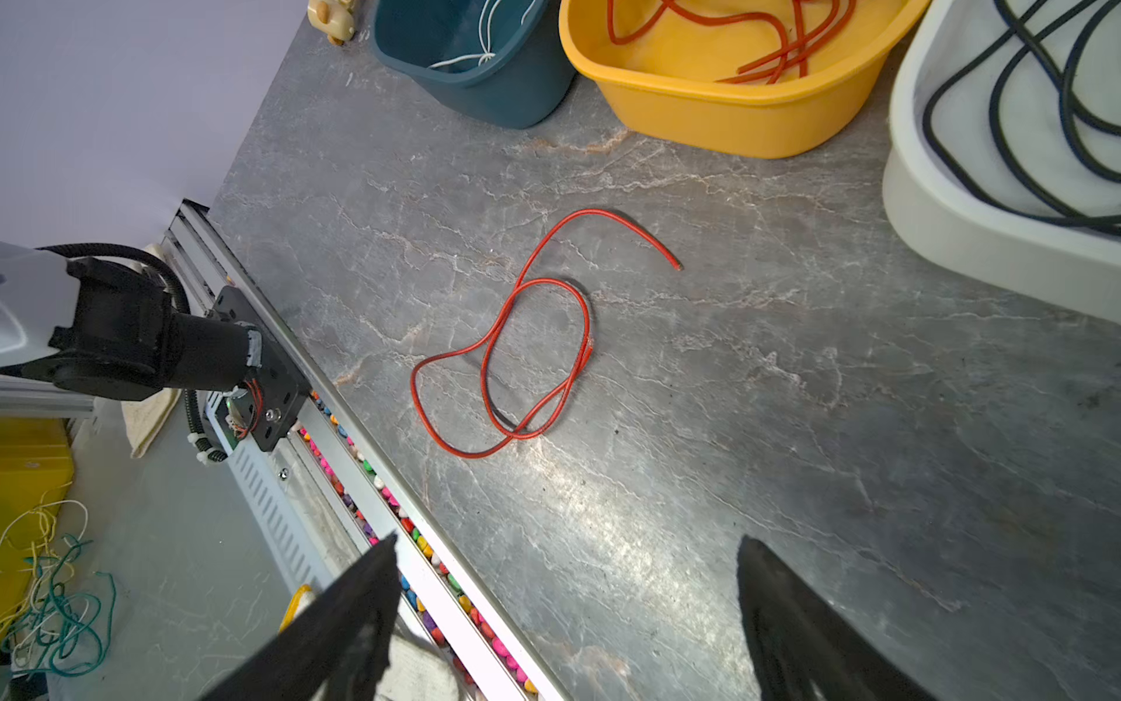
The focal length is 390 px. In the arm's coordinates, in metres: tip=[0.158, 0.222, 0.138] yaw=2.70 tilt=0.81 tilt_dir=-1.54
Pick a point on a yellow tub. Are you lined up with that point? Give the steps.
Yellow tub: at (706, 52)
Going straight down, the gripper lands at: (668, 493)
Offset right in the picture ~ 0.040 m
Offset up in the picture ~ 0.240 m
Picture right, in the arm's axes = (cos(yaw), sin(yaw)) = (cos(2.70), sin(2.70)) = (-0.904, 0.427)
Picture up, in the arm's axes = (-sin(yaw), cos(yaw)) = (-0.427, -0.904)
Move = offset right * picture right + offset up * picture up = 0.040 * (-0.904, 0.427) + 0.240 * (-0.427, -0.904) = (-0.139, -0.200) m
Goal = tip + move = (0.158, 0.222) + (-0.139, -0.200) = (0.019, 0.022) m
Length of the move = sqrt((-0.139)**2 + (-0.200)**2) = 0.244 m
Lined up (within 0.02 m)? 0.244 >= 0.02, so no
